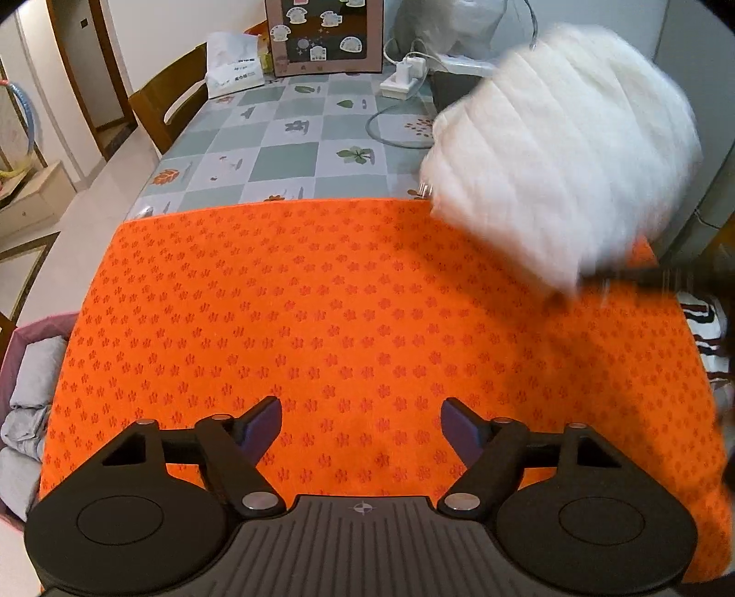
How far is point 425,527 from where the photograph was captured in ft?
0.18

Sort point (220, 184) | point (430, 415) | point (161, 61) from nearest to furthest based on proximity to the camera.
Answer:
point (430, 415) → point (220, 184) → point (161, 61)

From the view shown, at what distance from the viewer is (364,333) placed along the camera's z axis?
0.31 m

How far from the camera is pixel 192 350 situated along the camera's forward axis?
0.30 m

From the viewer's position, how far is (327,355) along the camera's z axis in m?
0.30

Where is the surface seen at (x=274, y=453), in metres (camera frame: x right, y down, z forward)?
(-0.073, 0.109, 0.256)

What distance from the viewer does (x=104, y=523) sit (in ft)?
0.14

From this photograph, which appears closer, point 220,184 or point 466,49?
point 220,184

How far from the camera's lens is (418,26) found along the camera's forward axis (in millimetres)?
620

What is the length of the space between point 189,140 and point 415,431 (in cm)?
62.4

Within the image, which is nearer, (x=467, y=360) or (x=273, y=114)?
(x=467, y=360)

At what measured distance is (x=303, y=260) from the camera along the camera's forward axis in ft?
1.18

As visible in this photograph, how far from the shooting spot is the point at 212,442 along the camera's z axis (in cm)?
8.5

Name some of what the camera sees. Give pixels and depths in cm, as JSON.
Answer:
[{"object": "white bag", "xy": [231, 64], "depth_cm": 61.2}, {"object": "picture board", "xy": [326, 36], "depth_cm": 60.3}, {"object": "mat", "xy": [321, 312], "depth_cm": 32.5}, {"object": "wooden chair", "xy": [166, 106], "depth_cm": 55.3}, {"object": "checked cloth", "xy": [285, 152], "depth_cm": 48.1}, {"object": "charger", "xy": [404, 77], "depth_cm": 56.5}]

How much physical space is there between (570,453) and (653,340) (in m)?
0.37

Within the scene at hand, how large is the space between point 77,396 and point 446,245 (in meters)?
0.45

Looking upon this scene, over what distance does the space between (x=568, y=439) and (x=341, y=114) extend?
63.3 cm

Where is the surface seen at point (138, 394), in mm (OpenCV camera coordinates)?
(-218, 74, 276)
